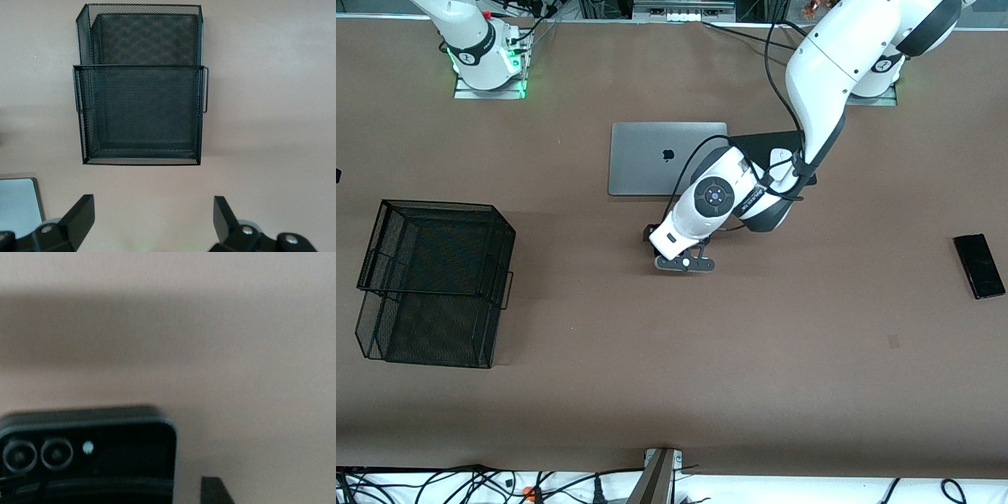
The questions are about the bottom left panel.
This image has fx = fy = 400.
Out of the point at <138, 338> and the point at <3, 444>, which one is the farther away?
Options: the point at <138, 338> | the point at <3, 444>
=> the point at <138, 338>
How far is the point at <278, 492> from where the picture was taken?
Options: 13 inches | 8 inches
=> 8 inches
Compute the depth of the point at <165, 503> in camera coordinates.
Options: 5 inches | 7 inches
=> 7 inches
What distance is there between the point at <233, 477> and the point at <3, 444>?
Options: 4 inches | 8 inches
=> 4 inches
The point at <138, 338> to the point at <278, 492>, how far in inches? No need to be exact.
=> 4 inches.
